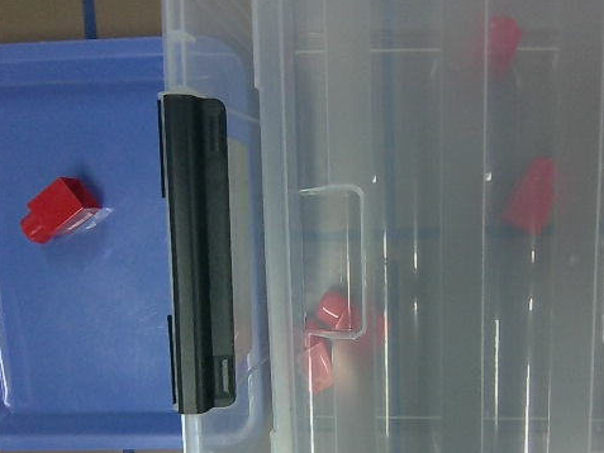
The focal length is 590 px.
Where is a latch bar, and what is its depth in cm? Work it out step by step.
Pixel: (201, 289)
Edges: (191, 95), (206, 411)
Size in pixels = √((206 - 191)² + (411 - 95)²) = 316 px
Real size ≈ 16.9 cm
Depth = focal length × real size / size in pixels = 590 × 16.9 / 316 = 31.6 cm
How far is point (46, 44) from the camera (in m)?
0.444
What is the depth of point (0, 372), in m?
0.507
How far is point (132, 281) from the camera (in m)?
0.492
